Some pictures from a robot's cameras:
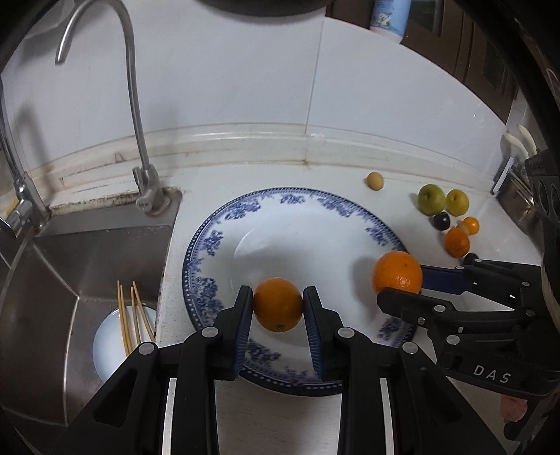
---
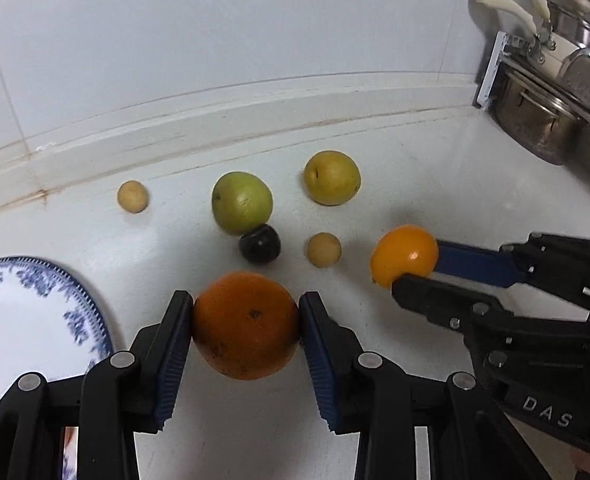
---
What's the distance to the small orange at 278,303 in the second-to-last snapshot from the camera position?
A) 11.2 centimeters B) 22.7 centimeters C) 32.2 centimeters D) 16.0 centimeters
A
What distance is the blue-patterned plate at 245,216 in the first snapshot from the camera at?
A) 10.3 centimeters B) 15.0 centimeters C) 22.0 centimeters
C
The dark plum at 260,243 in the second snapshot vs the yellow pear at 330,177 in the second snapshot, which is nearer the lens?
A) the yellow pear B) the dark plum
B
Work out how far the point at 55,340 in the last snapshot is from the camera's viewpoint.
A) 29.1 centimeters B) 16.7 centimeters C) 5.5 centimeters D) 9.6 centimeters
B
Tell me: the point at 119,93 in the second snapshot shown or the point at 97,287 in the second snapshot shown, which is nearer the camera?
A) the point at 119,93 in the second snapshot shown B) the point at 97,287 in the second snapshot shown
B
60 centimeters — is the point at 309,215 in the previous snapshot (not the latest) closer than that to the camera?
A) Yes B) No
A
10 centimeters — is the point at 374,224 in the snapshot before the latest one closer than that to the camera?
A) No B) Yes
A
